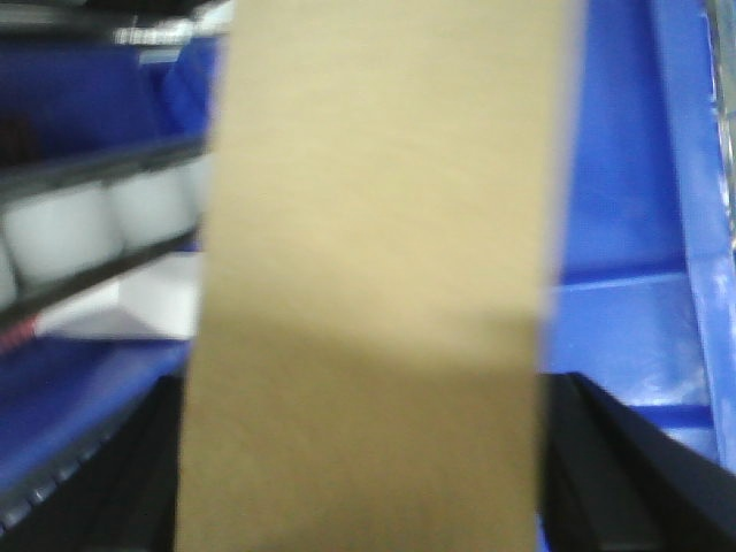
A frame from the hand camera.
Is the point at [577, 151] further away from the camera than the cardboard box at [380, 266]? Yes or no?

Yes.

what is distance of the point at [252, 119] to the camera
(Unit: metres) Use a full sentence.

The depth of the point at [252, 119] is 0.087 metres.

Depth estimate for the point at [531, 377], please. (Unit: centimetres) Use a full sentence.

In camera coordinates, the point at [531, 377] has a depth of 8.1 centimetres.

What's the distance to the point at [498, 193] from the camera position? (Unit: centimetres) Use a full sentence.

In camera coordinates, the point at [498, 193] has a depth of 8.2 centimetres.

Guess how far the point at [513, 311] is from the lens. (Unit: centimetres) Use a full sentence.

The camera is separated from the point at [513, 311] by 8.1 centimetres.

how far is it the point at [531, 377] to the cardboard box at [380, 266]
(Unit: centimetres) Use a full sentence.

Measured point to point, the point at [531, 377] and the cardboard box at [380, 266] are 2.7 centimetres apart.

